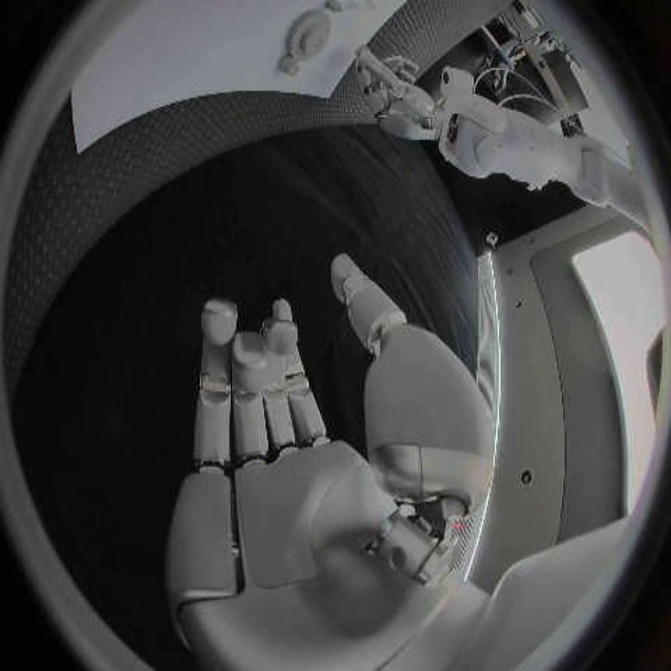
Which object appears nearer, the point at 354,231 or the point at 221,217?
the point at 221,217

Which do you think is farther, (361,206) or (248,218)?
(361,206)

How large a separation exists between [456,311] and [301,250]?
1.241 meters

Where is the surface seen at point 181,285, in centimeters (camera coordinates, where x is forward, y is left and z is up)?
(36.2, 35.5, 9.3)

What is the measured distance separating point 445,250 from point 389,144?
0.875 m

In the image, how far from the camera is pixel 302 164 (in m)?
0.650

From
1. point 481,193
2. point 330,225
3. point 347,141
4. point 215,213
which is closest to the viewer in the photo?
point 215,213

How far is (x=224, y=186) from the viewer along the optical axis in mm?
460

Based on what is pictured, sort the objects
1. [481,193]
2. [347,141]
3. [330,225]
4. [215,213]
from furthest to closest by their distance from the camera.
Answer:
[481,193] > [347,141] > [330,225] > [215,213]

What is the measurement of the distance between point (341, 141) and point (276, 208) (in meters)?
0.661

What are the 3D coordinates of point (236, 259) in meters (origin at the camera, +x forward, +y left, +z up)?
(0.454, 0.248, 0.161)

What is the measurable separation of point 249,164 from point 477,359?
1.955 m

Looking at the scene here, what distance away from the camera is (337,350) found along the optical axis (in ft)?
1.867

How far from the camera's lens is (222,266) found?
1.409 feet

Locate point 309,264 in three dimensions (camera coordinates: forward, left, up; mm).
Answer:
(575, 64, 175)

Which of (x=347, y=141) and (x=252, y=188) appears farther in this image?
(x=347, y=141)

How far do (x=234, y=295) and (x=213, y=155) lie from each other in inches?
11.27

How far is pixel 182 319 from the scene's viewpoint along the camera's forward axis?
1.161 feet

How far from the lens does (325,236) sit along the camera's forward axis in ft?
2.082

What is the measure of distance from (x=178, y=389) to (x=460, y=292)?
6.096 ft

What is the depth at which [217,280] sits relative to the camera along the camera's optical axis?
0.416m

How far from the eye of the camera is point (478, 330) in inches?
62.86

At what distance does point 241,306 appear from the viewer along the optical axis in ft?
1.438
